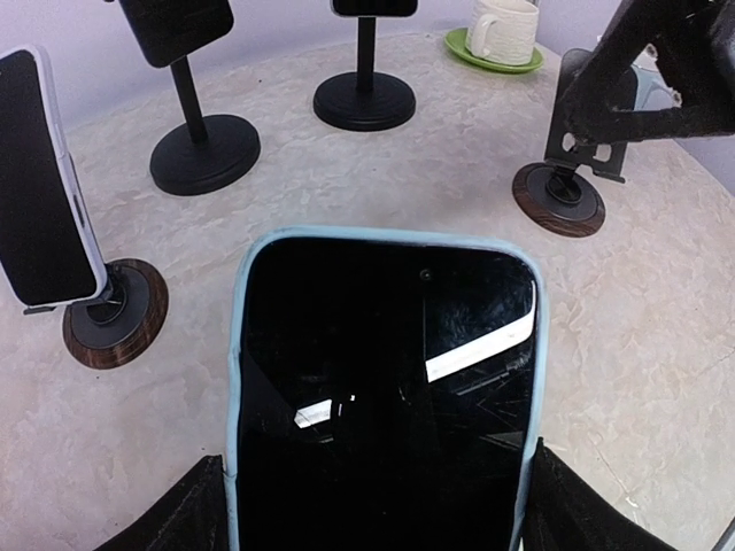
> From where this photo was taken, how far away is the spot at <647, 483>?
198 millimetres
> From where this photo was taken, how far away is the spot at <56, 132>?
153 millimetres
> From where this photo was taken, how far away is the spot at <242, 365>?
88 millimetres
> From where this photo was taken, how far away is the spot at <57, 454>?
199 millimetres
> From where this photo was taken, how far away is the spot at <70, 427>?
211 millimetres
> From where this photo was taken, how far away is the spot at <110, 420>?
218 millimetres
